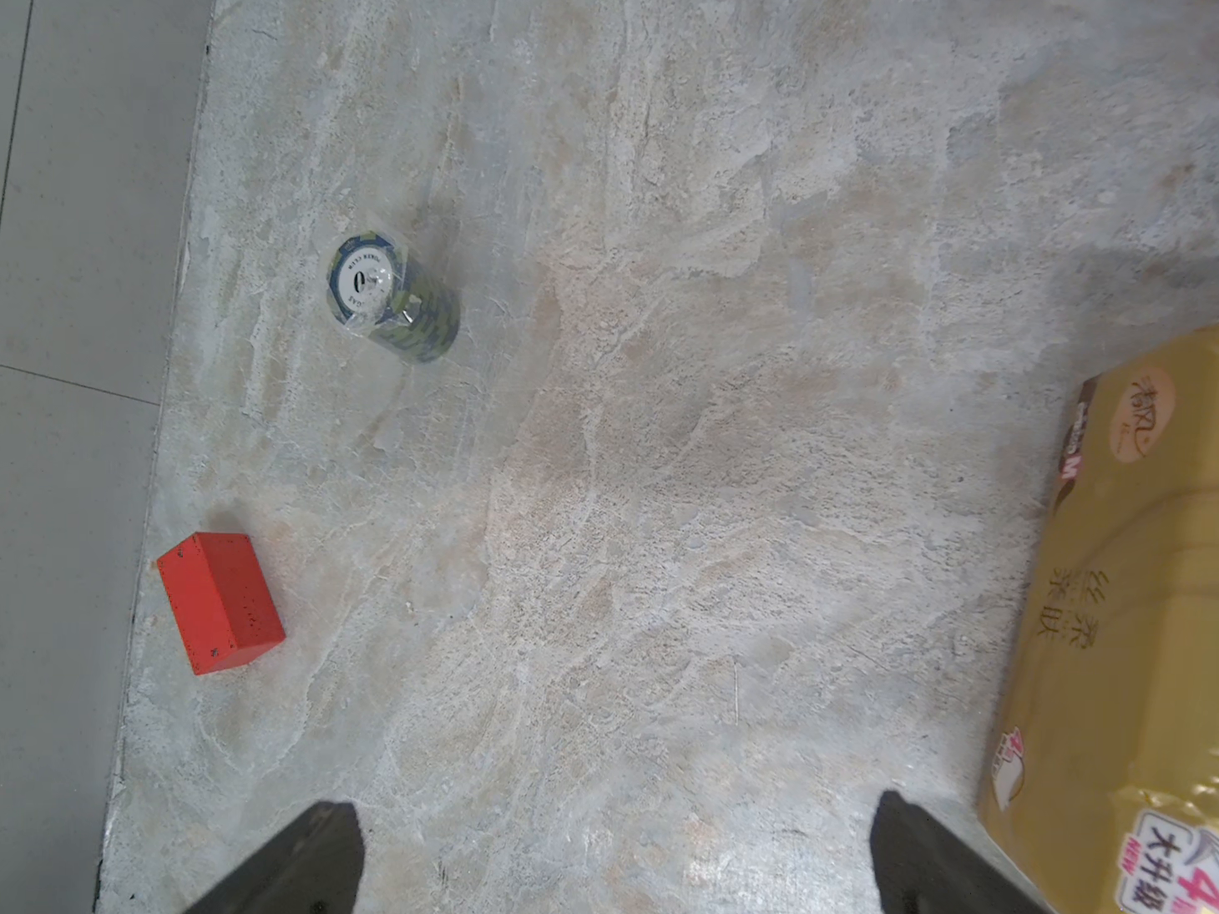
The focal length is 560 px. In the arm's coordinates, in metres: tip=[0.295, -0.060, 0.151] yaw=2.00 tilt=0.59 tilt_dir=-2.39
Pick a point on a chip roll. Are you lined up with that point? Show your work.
Chip roll: at (389, 296)
Going straight down, the gripper lands at: (691, 662)
Offset right in the image ≈ -0.116 m
Offset up in the image ≈ 0.141 m
Image right, in the arm's axes = (cos(yaw), sin(yaw)) = (cos(2.00), sin(2.00)) = (-0.416, 0.909)
Image up, in the arm's axes = (-sin(yaw), cos(yaw)) = (-0.909, -0.416)
Move = offset right * image right + offset up * image up = -0.116 * (-0.416, 0.909) + 0.141 * (-0.909, -0.416) = (-0.080, -0.164) m
Target = tip + move = (0.295, -0.060) + (-0.080, -0.164) = (0.215, -0.224) m
Length of the move = sqrt((-0.080)^2 + (-0.164)^2) = 0.182 m
Lined up (within 0.02 m)? 0.182 >= 0.02, so no
